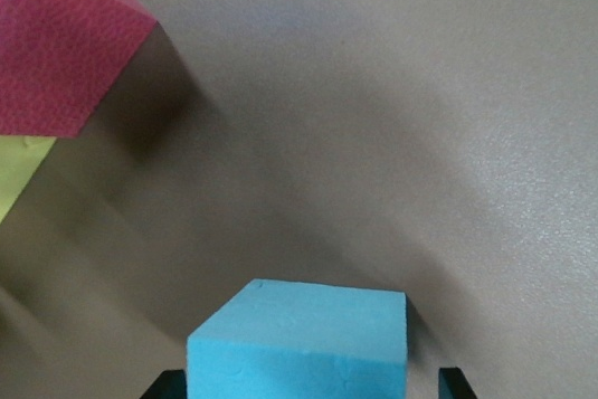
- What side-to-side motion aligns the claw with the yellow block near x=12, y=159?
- Left 11.6 centimetres
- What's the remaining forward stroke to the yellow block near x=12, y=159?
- 1.2 centimetres
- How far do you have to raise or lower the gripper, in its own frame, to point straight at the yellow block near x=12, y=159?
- Up 8.1 centimetres
